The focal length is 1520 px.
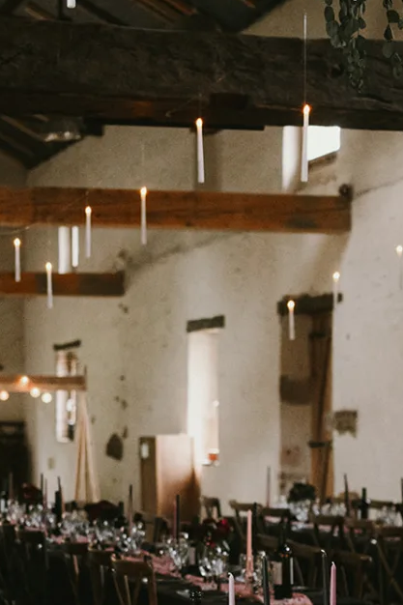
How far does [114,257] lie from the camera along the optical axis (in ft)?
65.0

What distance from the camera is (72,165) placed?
21367 mm

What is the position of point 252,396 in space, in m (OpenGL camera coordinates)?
(0.52, -0.96, -15.39)

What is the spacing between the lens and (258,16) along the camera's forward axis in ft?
49.9

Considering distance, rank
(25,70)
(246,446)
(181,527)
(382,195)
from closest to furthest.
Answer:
(25,70), (181,527), (382,195), (246,446)

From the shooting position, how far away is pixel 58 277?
760 inches

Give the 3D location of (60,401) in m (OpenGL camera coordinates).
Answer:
(-2.03, -1.43, -21.81)

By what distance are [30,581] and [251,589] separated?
98.0 inches

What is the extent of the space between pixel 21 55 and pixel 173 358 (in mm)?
10389

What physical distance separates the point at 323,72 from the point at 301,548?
2.48 metres

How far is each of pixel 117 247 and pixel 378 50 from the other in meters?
12.3

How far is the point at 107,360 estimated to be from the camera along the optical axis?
20.2 meters

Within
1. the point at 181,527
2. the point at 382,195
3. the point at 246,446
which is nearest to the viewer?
the point at 181,527

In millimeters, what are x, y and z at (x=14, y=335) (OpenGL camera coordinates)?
(-2972, -535, -24261)

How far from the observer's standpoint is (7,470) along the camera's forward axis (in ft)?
77.3

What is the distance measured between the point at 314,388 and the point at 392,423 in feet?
6.13

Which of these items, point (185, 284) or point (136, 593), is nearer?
point (136, 593)

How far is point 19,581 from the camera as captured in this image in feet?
31.9

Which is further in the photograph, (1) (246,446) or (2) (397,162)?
(1) (246,446)

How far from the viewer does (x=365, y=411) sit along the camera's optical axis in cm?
1334

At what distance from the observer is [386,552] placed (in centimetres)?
935

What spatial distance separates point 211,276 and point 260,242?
1.35 meters

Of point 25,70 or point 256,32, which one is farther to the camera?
point 256,32
